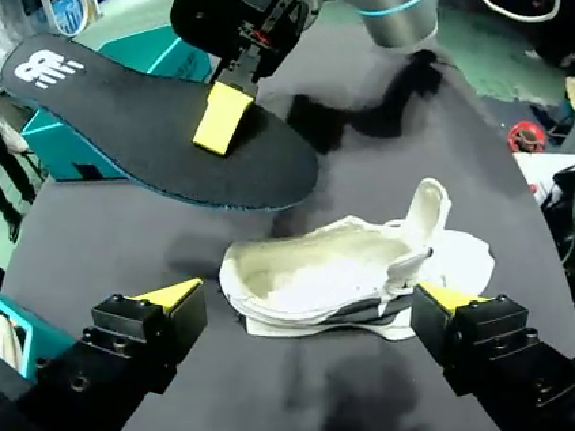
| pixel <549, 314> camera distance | 24.4 cm |
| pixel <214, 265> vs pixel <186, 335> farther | pixel <214, 265> |
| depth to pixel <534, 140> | 118.1 cm |
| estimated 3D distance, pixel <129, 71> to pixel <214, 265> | 25.5 cm |
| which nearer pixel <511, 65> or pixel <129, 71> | pixel <129, 71> |
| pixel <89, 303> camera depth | 33.5 cm |
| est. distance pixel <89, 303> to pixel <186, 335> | 36.7 cm |
